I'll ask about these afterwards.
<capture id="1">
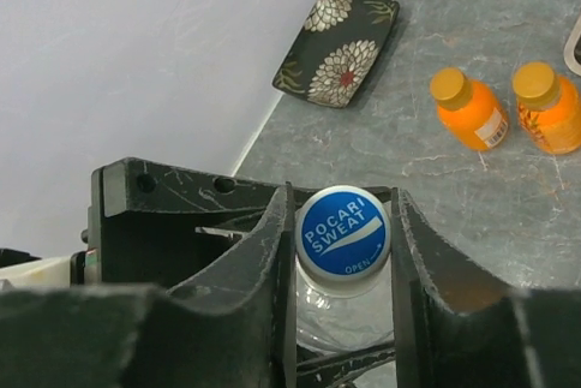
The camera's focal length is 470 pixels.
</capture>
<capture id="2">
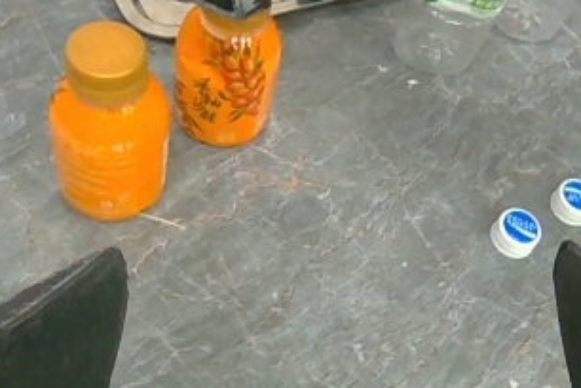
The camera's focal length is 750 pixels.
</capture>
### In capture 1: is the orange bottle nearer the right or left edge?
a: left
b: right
b: right

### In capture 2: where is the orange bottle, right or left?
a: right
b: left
b: left

